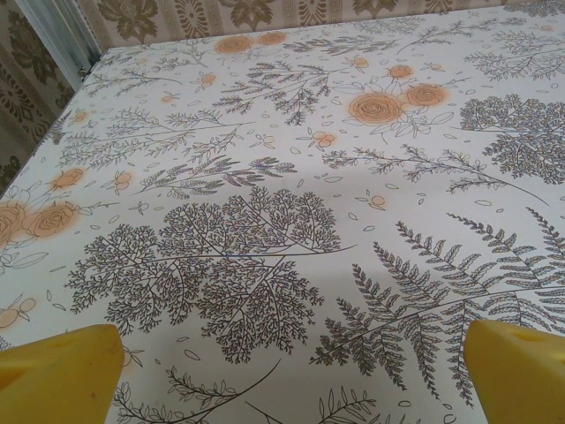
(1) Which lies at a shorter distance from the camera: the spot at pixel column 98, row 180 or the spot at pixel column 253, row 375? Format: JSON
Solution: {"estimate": "spot at pixel column 253, row 375"}
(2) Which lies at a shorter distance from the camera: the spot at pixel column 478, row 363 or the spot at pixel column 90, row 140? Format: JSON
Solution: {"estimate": "spot at pixel column 478, row 363"}
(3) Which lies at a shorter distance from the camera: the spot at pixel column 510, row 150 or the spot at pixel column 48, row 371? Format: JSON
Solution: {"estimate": "spot at pixel column 48, row 371"}
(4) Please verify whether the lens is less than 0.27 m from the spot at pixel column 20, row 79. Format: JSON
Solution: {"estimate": false}
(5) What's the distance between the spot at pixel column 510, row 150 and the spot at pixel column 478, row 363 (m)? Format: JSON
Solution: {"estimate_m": 0.18}
